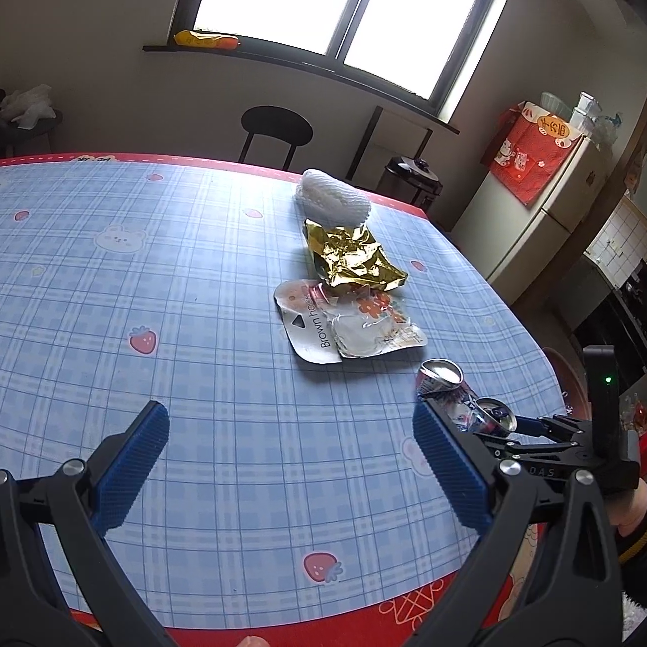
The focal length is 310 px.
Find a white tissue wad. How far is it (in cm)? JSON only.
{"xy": [332, 203], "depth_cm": 44.3}
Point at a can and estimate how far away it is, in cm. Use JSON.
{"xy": [437, 376], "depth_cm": 28.2}
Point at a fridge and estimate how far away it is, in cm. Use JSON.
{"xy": [509, 241], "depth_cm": 130.7}
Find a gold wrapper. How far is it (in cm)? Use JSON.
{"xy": [346, 255], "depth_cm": 39.3}
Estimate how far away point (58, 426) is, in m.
0.17
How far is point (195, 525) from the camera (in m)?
0.17
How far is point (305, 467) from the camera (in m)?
0.22
